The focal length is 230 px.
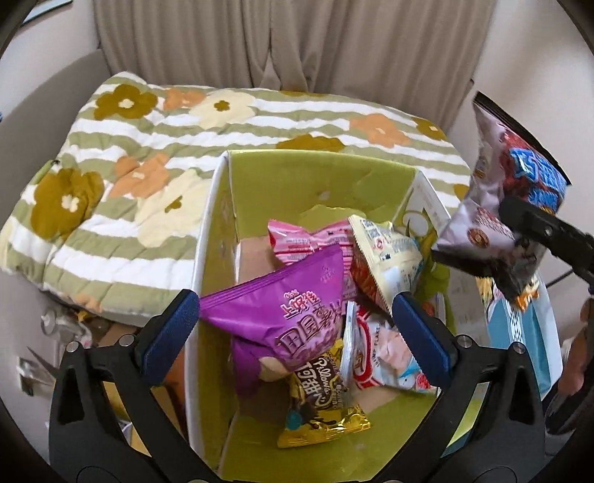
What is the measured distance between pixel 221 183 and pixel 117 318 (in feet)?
1.689

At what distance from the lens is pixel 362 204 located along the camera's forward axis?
31.1 cm

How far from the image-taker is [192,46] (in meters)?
0.794

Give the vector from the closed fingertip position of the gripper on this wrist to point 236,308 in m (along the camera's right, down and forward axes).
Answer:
(-0.042, 0.020, 0.018)

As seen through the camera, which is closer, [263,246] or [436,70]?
[263,246]

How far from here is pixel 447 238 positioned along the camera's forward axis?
14.1 cm

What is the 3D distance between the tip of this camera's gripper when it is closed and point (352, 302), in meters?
0.142

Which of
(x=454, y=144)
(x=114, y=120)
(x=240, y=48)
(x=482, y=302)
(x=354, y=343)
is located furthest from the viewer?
(x=454, y=144)

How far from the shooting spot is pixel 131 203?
53.4 cm

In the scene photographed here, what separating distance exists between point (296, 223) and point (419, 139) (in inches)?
38.22

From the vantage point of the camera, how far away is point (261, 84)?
1.017 m

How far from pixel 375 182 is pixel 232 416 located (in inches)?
12.95

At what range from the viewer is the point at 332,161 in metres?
0.260

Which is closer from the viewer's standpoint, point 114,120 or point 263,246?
point 263,246

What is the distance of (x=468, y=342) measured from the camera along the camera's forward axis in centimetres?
6.1

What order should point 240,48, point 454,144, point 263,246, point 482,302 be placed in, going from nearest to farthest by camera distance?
point 482,302, point 263,246, point 240,48, point 454,144

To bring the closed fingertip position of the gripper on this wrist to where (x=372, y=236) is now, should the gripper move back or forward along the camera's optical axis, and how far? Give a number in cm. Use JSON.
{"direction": "forward", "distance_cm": 10.7}

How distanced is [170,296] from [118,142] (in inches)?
23.80

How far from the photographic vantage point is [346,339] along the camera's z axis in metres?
0.229

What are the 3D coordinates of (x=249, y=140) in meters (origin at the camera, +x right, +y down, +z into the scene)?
(-0.171, -0.318, 0.765)

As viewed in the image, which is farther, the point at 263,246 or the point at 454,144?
the point at 454,144

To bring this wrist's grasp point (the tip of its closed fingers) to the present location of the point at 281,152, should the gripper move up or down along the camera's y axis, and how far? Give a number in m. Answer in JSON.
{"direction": "up", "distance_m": 0.119}

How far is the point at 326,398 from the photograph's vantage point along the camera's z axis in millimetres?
174

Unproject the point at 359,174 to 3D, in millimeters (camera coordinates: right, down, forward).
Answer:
(79, -70, 276)

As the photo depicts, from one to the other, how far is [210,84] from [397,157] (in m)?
1.041

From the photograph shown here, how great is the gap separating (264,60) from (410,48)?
798mm

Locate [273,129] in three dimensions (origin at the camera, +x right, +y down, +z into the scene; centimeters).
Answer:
(-9.3, -38.9, 83.0)
